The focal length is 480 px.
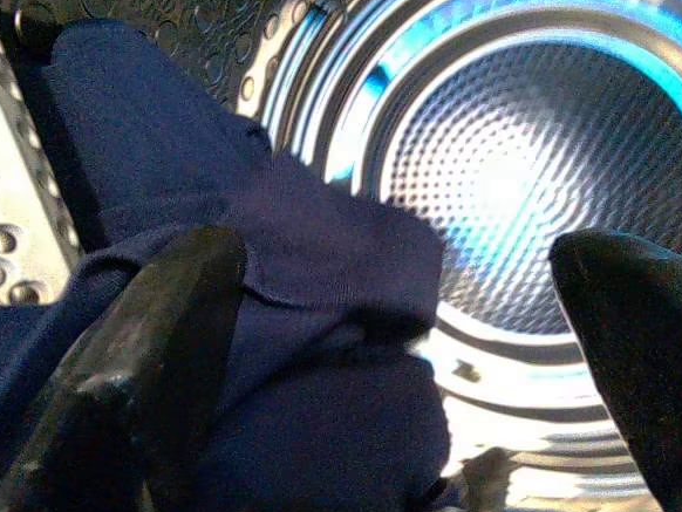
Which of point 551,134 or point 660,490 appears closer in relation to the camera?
point 660,490

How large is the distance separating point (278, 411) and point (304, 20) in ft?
1.445

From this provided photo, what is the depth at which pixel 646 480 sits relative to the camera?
0.075 meters

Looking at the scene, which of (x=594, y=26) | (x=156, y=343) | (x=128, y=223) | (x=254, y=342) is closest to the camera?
(x=156, y=343)

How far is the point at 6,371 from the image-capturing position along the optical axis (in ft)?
0.224

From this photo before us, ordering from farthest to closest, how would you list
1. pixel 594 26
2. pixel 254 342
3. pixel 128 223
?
pixel 594 26, pixel 128 223, pixel 254 342

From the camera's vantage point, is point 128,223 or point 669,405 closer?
point 669,405

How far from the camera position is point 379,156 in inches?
20.57

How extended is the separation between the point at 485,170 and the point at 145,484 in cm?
49.7

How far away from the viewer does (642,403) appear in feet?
0.243

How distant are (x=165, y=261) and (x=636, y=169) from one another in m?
0.514

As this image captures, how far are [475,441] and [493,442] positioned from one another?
19 mm

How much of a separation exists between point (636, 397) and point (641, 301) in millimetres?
16

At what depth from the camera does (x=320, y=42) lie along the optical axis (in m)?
0.472

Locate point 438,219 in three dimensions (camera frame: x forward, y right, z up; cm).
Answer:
(52.1, 10.7, 4.0)

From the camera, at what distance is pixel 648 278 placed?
0.233 feet

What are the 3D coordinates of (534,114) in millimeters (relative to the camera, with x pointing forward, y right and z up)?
(486, 198, 146)

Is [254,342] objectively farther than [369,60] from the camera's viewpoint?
No

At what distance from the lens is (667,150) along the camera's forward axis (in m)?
0.459

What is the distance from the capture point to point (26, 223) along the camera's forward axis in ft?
0.398

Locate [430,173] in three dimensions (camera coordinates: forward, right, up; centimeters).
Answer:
(51.9, 9.8, 9.0)

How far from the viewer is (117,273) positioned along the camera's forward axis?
0.086 metres

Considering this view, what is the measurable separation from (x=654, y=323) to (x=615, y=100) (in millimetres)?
476
